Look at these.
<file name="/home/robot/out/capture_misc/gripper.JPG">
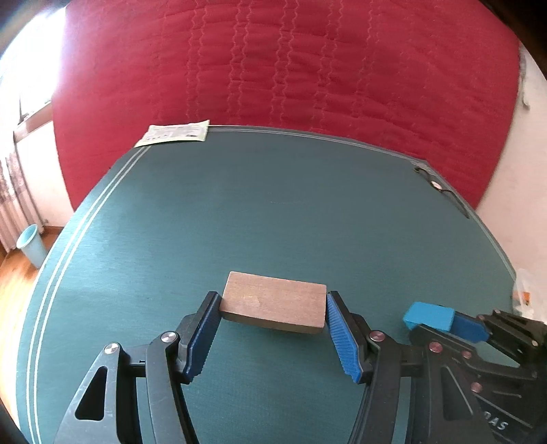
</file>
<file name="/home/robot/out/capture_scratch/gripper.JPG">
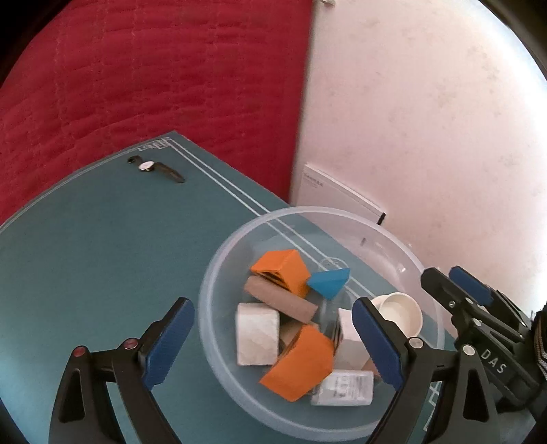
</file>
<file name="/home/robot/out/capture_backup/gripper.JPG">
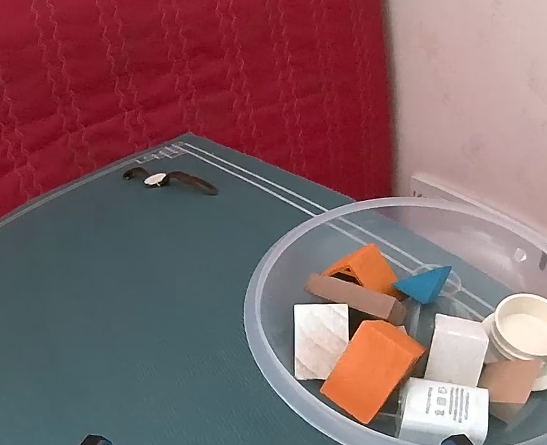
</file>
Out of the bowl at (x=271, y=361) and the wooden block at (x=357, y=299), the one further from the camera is the wooden block.
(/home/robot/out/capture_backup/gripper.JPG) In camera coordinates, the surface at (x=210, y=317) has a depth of 260 mm.
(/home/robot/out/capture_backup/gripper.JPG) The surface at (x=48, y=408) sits 202 mm from the camera.
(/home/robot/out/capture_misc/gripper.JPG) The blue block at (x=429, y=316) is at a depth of 116 mm.
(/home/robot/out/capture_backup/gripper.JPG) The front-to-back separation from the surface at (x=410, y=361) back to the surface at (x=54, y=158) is 405 mm.
